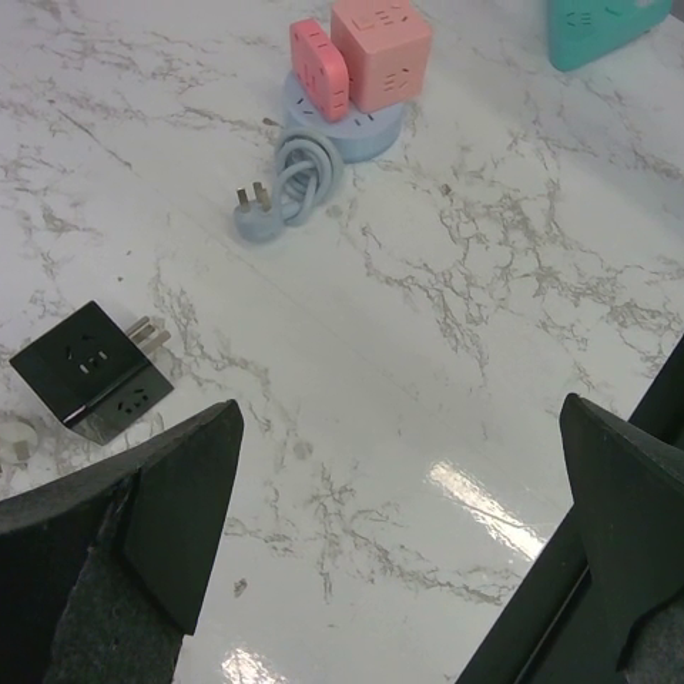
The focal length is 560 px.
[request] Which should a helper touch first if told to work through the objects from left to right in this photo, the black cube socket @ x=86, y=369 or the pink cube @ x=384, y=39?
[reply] the black cube socket
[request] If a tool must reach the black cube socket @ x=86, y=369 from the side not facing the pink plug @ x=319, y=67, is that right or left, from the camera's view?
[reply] left
